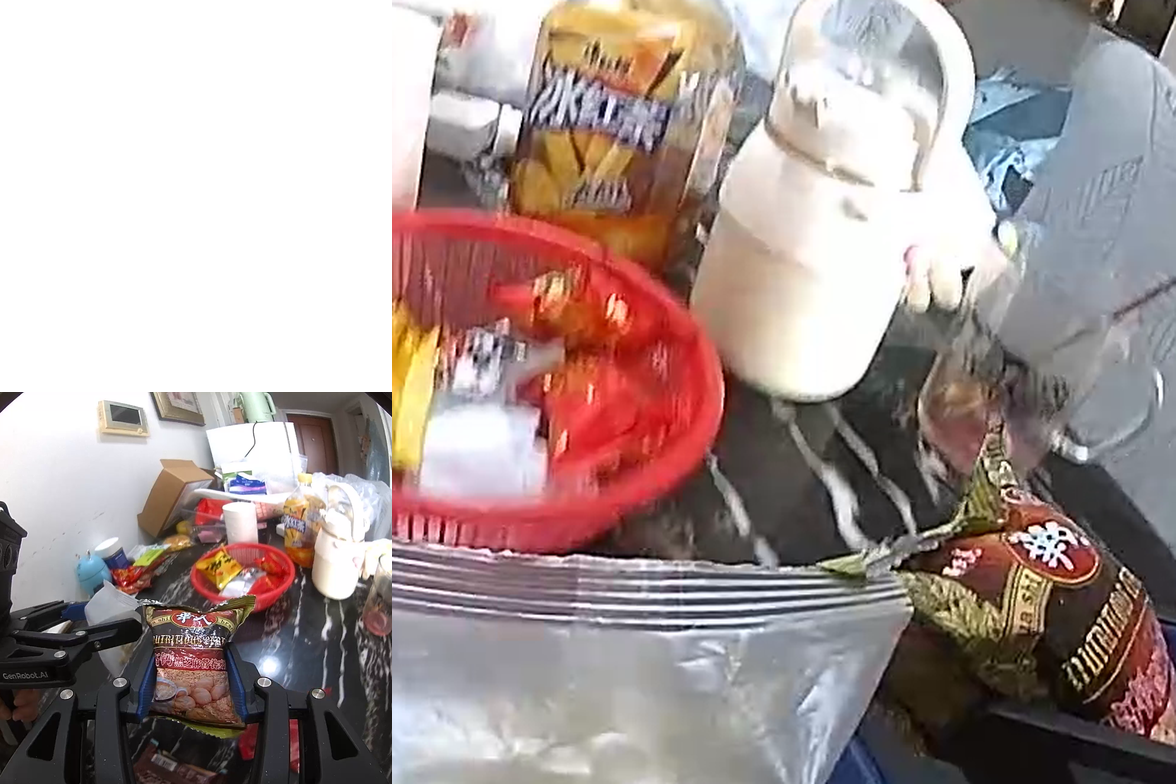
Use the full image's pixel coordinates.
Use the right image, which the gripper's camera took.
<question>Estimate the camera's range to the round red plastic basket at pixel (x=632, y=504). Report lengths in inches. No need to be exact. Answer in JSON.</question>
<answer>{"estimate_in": 10}</answer>
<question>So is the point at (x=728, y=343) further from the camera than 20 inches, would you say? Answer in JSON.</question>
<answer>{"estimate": false}</answer>
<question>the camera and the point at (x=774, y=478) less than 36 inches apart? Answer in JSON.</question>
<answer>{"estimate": true}</answer>
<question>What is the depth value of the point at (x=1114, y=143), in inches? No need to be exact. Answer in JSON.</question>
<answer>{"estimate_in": 29}</answer>
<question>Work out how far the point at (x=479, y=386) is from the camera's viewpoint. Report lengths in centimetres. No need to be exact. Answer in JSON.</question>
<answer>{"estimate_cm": 32}</answer>
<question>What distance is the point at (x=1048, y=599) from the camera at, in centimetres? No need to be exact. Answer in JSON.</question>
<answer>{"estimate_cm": 15}</answer>
